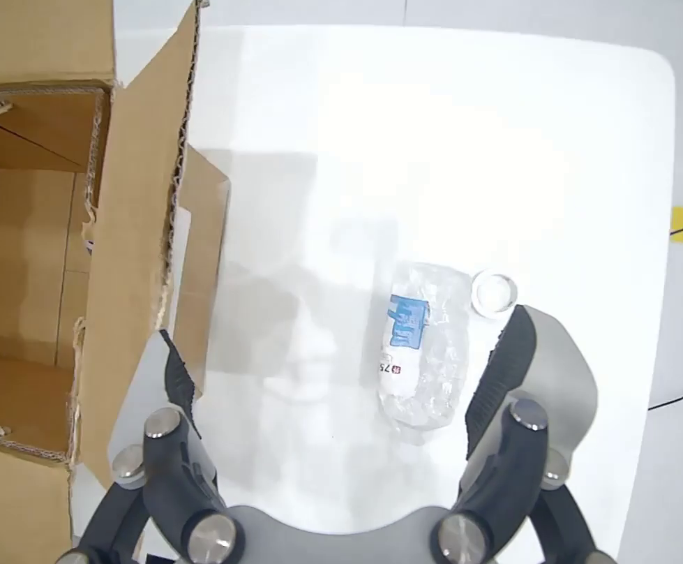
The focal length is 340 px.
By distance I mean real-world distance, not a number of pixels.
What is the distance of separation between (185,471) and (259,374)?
29.1 centimetres

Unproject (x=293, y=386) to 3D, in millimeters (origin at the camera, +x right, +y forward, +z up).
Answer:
(-50, 347, -111)

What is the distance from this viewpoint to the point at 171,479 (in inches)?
2.74

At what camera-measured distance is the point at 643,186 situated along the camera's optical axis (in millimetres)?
309

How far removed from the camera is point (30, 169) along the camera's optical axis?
38.3 cm

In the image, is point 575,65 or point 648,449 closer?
point 575,65

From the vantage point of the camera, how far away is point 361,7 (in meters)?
0.97

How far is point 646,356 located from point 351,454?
307 millimetres

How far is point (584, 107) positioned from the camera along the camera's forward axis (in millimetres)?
319

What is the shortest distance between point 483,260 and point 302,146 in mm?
216

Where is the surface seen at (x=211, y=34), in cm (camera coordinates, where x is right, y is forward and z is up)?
(-14.1, 36.9, 26.6)

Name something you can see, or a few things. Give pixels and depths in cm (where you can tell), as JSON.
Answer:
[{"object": "small cap", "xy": [494, 292], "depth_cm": 32.2}, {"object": "crumpled clear bottle", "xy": [422, 359]}]

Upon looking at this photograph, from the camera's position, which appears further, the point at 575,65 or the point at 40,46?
the point at 575,65

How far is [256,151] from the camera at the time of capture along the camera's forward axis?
0.36 meters

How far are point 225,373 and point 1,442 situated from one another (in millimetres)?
177

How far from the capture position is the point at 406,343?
11.08 inches

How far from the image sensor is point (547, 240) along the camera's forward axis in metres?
0.32
